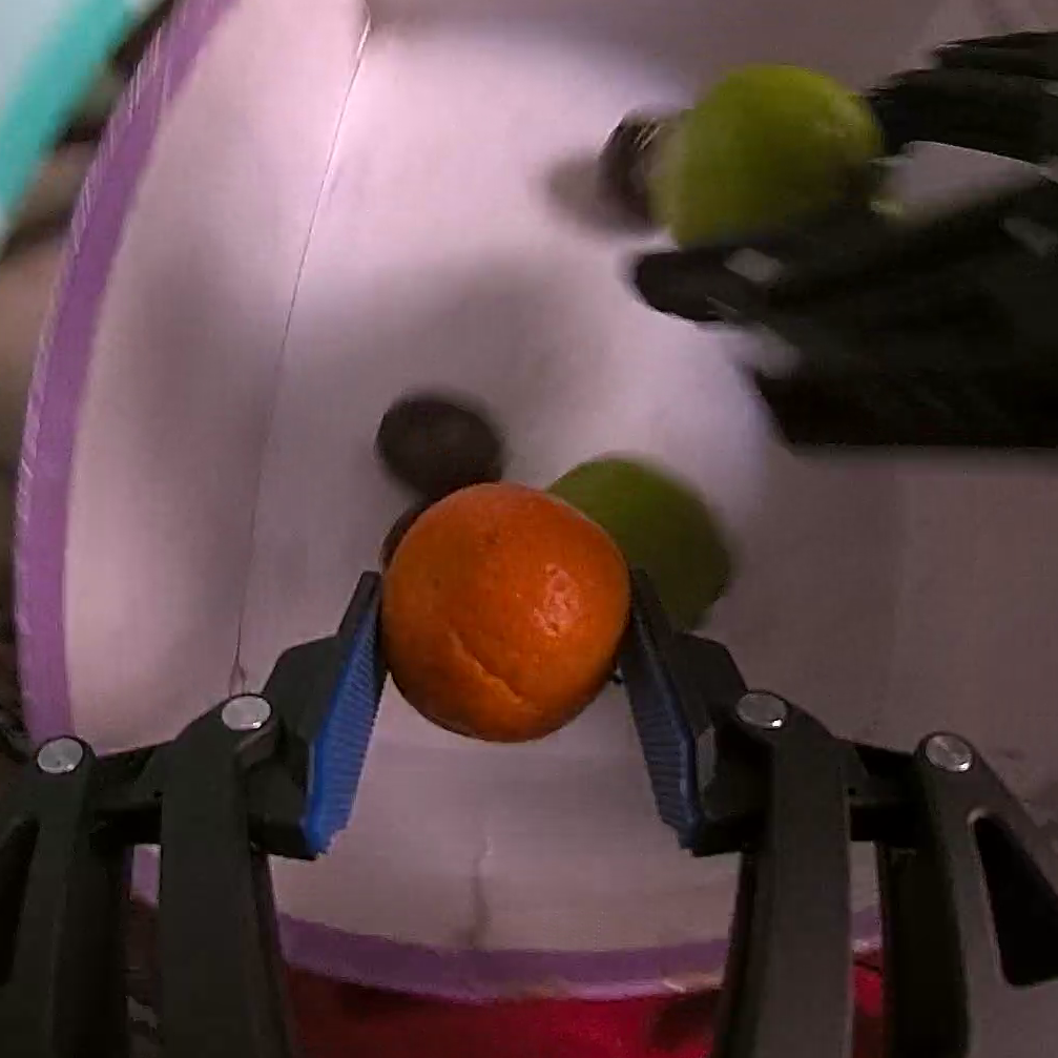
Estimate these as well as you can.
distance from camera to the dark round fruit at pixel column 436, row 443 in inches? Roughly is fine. About 7 inches
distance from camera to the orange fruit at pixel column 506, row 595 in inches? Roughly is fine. About 4 inches
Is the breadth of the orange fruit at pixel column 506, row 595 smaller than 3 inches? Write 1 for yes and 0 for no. 1
